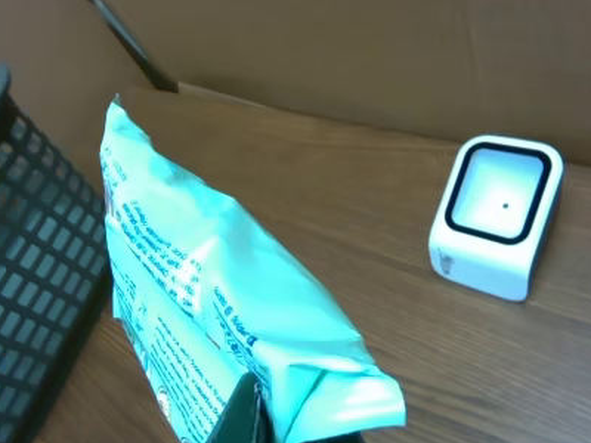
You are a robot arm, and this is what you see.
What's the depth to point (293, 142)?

Around 675 millimetres.

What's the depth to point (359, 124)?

Around 640 millimetres.

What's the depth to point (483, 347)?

Around 424 millimetres.

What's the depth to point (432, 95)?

Around 531 millimetres.

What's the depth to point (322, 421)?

Around 72 millimetres.

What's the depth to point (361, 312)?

Around 490 millimetres.

